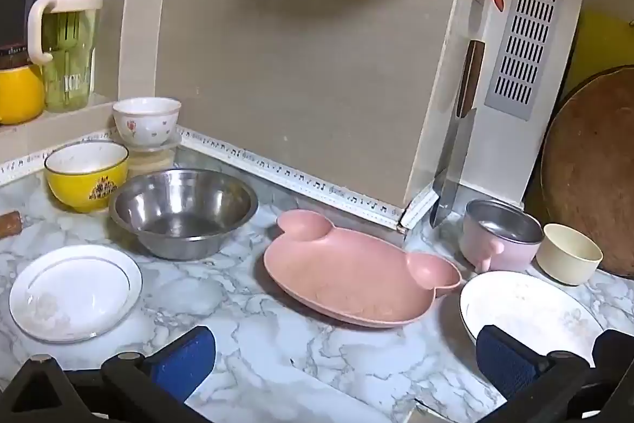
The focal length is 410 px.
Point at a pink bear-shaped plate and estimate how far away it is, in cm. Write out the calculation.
Pixel: (352, 276)
Edges: (269, 245), (432, 303)
Size in pixels = sqrt((432 - 269)^2 + (303 - 245)^2) = 173 px
Actual size: about 19.8 cm
Depth = focal length * actual size / size in pixels = 410 * 19.8 / 173 = 46.9 cm
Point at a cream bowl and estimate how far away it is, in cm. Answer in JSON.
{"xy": [568, 256], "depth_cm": 54.1}
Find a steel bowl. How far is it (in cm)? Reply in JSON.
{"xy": [183, 215], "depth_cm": 51.6}
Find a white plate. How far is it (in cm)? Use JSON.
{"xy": [75, 293], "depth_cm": 35.7}
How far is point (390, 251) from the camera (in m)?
0.508
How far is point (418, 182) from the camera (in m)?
0.536
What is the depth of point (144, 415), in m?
0.070
